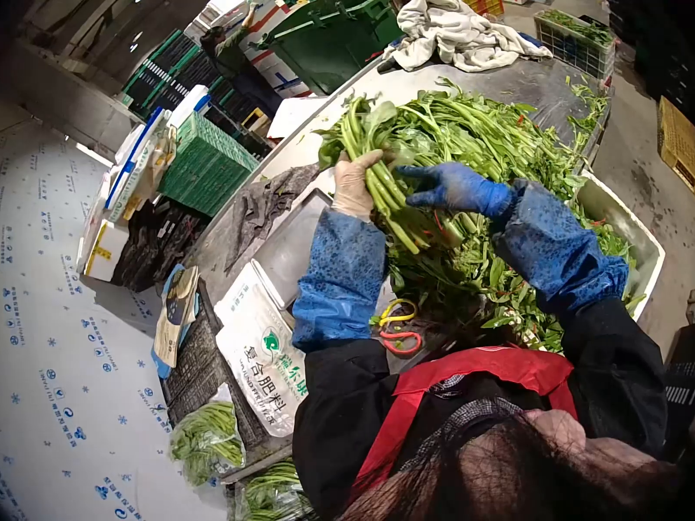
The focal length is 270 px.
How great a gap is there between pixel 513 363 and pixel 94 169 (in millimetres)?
3587

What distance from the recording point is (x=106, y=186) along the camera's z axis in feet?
3.530

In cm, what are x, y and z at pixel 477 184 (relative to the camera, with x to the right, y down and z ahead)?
(16.5, -9.5, 30.0)

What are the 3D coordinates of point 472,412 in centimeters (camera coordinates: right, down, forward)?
(11.4, 13.4, 19.1)

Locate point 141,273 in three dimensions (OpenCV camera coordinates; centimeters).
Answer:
(-136.7, 8.5, 139.4)

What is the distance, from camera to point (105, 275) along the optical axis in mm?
1151

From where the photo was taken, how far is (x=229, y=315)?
988 millimetres

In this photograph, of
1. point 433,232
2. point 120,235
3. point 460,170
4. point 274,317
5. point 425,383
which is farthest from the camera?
point 120,235

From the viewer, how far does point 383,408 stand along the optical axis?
0.850ft

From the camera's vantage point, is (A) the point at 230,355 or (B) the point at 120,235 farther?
(B) the point at 120,235

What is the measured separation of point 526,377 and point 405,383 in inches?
5.97

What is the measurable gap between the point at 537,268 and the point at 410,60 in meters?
1.222

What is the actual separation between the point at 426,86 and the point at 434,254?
0.812 m

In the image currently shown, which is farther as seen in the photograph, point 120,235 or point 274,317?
point 120,235

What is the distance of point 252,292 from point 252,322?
0.117 meters

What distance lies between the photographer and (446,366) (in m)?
0.280

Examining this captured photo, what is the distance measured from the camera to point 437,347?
58.0cm

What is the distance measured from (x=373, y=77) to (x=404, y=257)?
1.003m

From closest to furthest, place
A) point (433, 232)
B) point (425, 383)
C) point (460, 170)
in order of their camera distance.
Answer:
point (425, 383) → point (460, 170) → point (433, 232)

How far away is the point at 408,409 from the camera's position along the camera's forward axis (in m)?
0.247

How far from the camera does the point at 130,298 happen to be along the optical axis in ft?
4.668

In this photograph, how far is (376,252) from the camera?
39.9cm

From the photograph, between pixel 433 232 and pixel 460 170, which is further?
pixel 433 232
